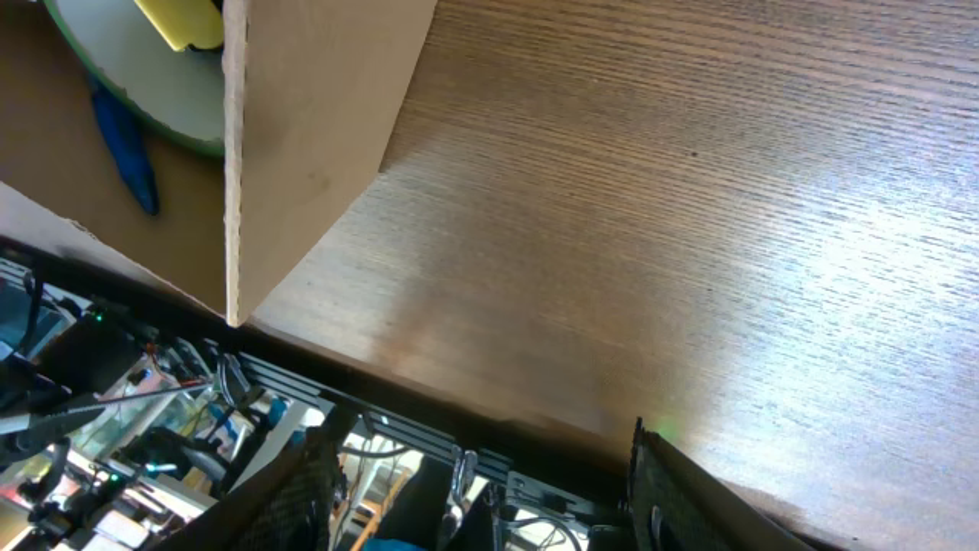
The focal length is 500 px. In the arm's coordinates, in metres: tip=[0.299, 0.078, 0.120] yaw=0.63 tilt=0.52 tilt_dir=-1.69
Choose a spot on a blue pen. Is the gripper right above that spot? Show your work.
Blue pen: at (117, 121)
Going straight down, the gripper lands at: (617, 131)
Offset right in the image ≈ -0.183 m
Offset up in the image ≈ -0.004 m
Image right, in the arm's axes = (cos(yaw), sin(yaw)) = (cos(0.63), sin(0.63)) = (0.808, 0.589)
Image up, in the arm's axes = (-sin(yaw), cos(yaw)) = (-0.589, 0.808)
Move = offset right × image right + offset up × image up = -0.183 × (0.808, 0.589) + (-0.004) × (-0.589, 0.808) = (-0.146, -0.111) m
Target = tip + move = (0.299, 0.078) + (-0.146, -0.111) = (0.153, -0.033) m
Length of the move = √((-0.146)² + (-0.111)²) = 0.183 m
Lined up (within 0.02 m)? 0.183 ≥ 0.02, so no
